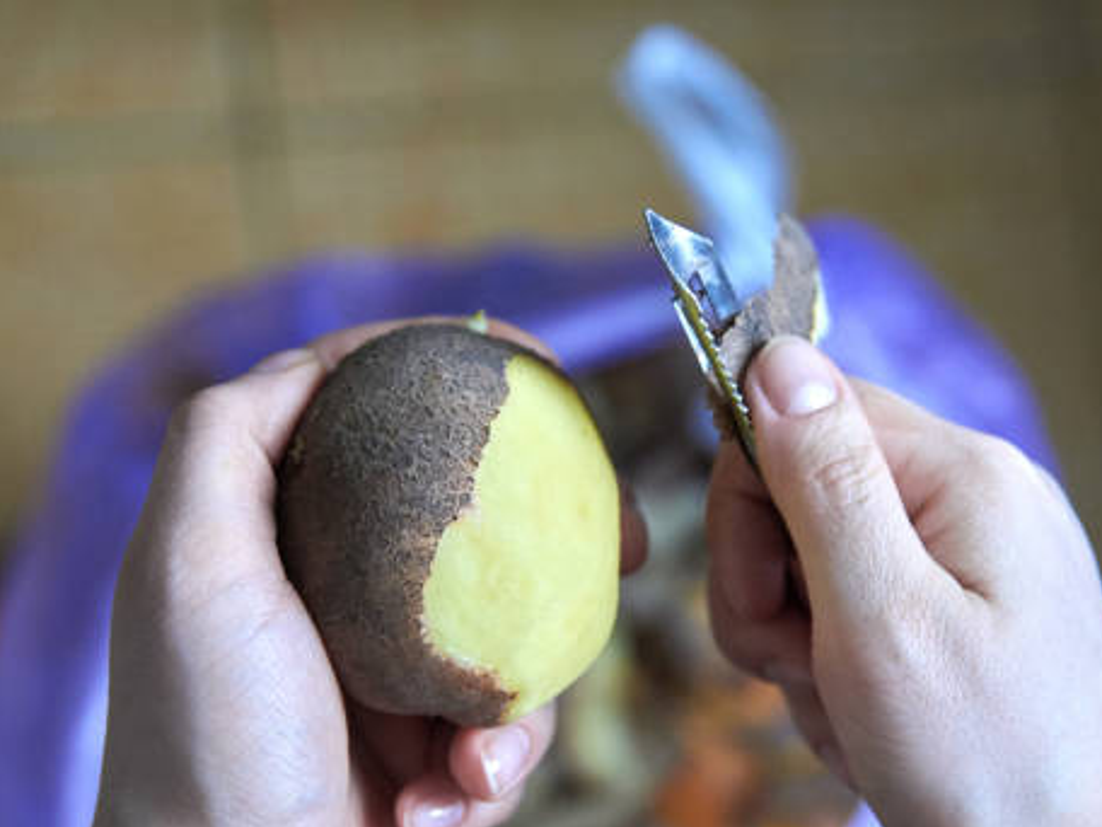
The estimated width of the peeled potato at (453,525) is 7 centimetres.
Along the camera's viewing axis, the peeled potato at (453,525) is 40 centimetres out.
